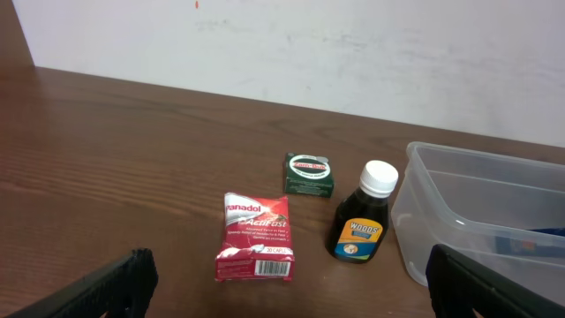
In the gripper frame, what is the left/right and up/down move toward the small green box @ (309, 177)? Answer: right by 1.2 inches, down by 4.4 inches
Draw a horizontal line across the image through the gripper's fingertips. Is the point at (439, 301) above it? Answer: no
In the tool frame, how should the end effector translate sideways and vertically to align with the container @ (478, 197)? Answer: right by 9.6 inches, down by 5.0 inches
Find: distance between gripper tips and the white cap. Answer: 6.5 inches
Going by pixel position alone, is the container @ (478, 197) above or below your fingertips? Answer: above
